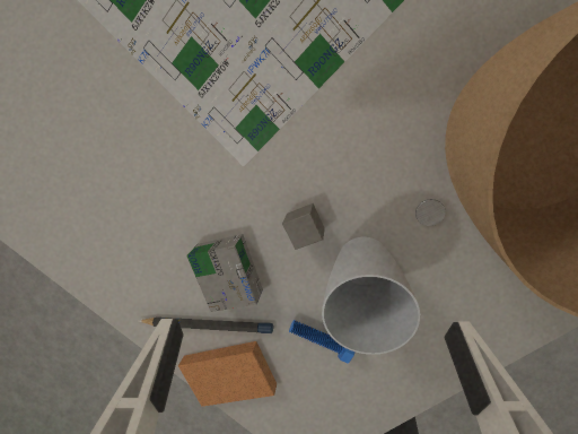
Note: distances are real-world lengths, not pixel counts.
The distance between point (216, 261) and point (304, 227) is 7.7 centimetres.
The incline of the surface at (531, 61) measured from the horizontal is 89°.
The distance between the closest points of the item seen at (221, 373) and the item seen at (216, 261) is 5.3 centimetres.
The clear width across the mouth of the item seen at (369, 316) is 5.6 centimetres.
